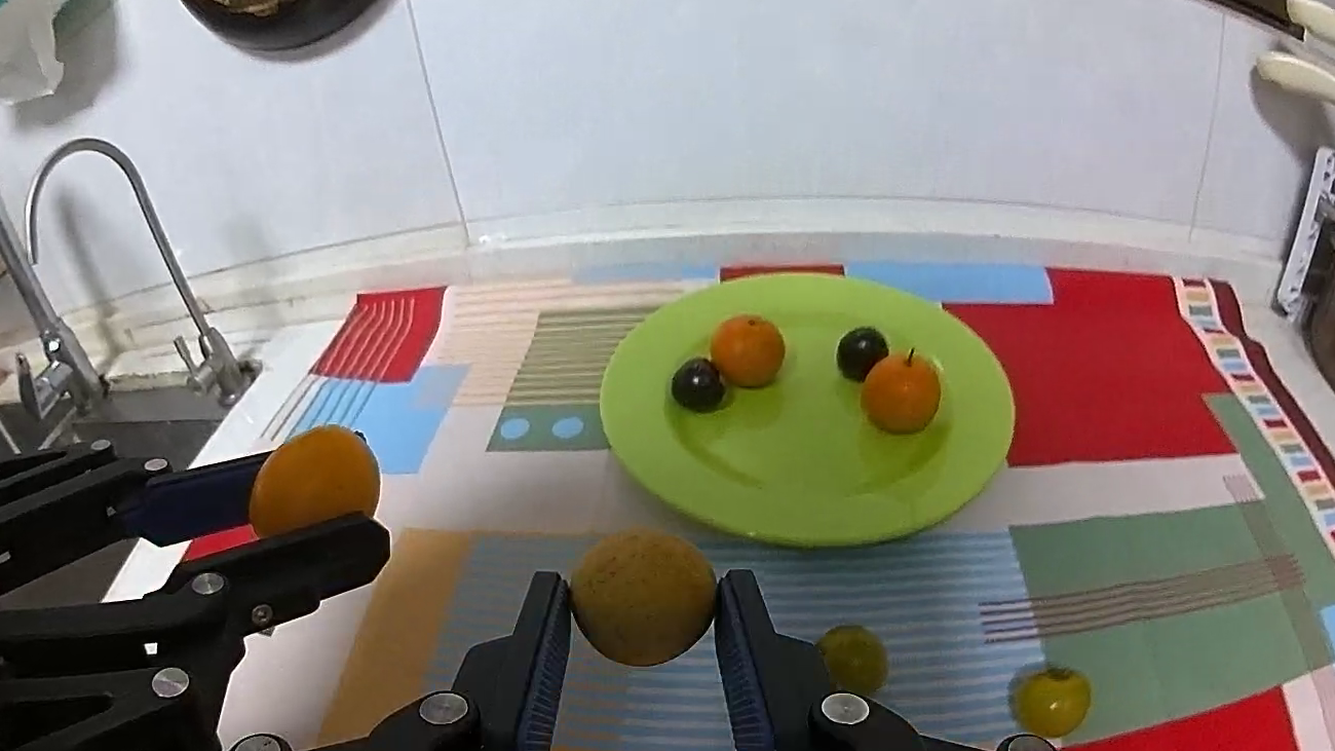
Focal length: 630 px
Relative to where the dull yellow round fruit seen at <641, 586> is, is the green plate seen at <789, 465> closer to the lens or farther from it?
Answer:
farther
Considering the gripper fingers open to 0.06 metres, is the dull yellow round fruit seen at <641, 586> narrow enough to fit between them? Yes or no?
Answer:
Yes.
